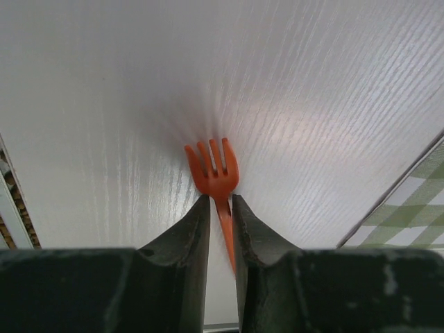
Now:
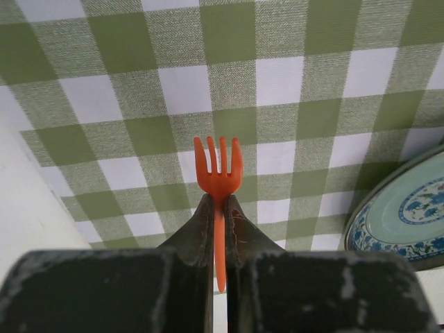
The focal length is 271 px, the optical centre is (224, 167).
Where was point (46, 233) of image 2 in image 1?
[417, 113]
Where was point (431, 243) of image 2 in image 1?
out of view
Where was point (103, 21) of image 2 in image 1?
out of view
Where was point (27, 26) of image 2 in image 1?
out of view
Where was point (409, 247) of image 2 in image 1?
out of view
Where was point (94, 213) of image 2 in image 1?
out of view
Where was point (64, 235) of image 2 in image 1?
[430, 124]
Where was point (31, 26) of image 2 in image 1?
out of view
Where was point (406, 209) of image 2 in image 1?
out of view
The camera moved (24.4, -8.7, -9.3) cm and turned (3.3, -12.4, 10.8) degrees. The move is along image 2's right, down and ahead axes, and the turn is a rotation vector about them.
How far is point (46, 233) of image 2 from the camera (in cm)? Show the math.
In image 1: (417, 113)
Lens distortion: small
With the camera's turn undone = (417, 113) rotated by (-3.3, 12.4, -10.8) degrees = (503, 72)
Disparity in x = 503 - 46 = 457 px
Pixels from centre = 503 - 224 = 279 px
Depth = (focal length · move right - pixels from centre · move ahead) / disparity = (271 · 24.4 - 279 · (-9.3)) / 457 = (6612.4 - (-2594.7)) / 457 = 9207.1 / 457 = 20.1 cm
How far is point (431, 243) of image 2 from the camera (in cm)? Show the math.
In image 1: out of view, so can't triangulate
Estimated depth ≈ 24.2 cm
